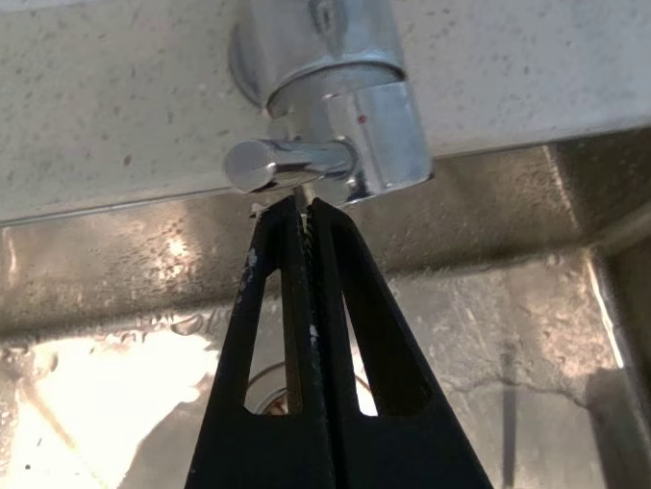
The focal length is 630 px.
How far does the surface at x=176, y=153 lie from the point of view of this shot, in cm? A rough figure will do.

26 cm

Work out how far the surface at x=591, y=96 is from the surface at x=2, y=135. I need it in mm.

252 mm

